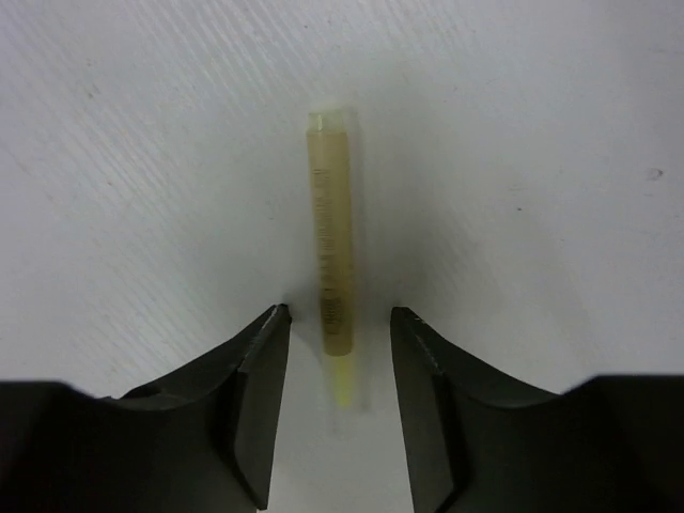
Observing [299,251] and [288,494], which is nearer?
[299,251]

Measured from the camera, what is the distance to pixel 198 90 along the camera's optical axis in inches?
4.73

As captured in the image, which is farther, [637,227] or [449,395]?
[637,227]

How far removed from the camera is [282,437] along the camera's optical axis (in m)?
0.174

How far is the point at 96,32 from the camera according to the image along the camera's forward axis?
4.52 inches

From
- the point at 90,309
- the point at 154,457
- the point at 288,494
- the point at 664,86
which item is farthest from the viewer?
the point at 288,494

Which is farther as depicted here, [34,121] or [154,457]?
[34,121]

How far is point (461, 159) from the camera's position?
0.412 feet

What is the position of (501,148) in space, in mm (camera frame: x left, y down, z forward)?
(-48, -32, 124)

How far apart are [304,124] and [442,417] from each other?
88 millimetres

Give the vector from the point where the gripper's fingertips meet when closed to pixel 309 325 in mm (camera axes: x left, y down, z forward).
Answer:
(10, 4, 2)

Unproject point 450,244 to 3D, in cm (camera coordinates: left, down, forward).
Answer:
(-3.6, -0.3, 13.6)

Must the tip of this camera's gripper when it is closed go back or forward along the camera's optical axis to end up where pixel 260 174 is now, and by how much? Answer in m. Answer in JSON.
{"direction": "back", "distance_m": 0.020}

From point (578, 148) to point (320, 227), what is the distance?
0.081 meters

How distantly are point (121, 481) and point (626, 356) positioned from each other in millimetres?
168

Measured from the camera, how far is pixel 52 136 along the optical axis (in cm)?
12.7

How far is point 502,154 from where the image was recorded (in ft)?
0.409

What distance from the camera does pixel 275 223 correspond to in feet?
0.445

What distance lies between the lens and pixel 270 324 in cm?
12.2

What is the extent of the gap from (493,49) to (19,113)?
0.138 metres

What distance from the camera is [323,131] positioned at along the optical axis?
0.405 ft

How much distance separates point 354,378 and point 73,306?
10.6cm

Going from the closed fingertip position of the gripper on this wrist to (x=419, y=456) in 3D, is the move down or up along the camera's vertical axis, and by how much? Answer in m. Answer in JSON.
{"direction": "down", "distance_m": 0.026}

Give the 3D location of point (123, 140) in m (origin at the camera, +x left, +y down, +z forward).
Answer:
(0.065, -0.035, 0.127)

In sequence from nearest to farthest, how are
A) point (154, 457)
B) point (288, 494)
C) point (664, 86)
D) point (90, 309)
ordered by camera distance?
point (154, 457), point (664, 86), point (90, 309), point (288, 494)

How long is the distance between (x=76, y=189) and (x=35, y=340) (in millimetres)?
66

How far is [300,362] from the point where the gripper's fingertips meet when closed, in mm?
26
